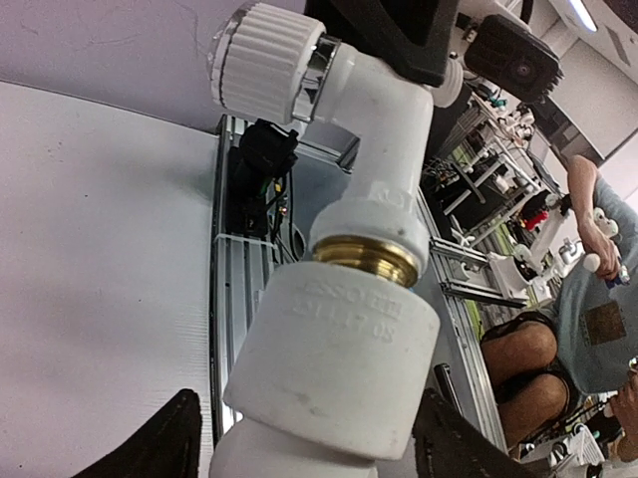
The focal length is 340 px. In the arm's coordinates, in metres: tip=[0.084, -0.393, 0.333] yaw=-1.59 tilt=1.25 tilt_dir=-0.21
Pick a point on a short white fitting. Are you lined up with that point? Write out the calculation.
Short white fitting: at (331, 370)
Going straight down, the gripper lands at: (311, 404)
Offset right in the image ≈ -0.017 m, after correcting for the viewing angle (in raw pixels, the point is right of the landing spot)
Offset up in the image ≈ -0.004 m
Image right, in the arm's axes = (cos(yaw), sin(yaw)) = (cos(-1.59), sin(-1.59)) = (-0.019, -1.000)
Image up, in the arm's axes = (-sin(yaw), cos(yaw)) = (1.000, -0.019)
Move = offset right × image right + offset up × image up = -0.017 × (-0.019, -1.000) + (-0.004) × (1.000, -0.019) = (-0.004, 0.017) m
Goal = tip + move = (0.084, -0.393) + (-0.004, 0.017) = (0.080, -0.376) m
Length of the move = √((-0.004)² + 0.017²) = 0.017 m
Lined up (within 0.02 m)? 0.017 < 0.02, so yes
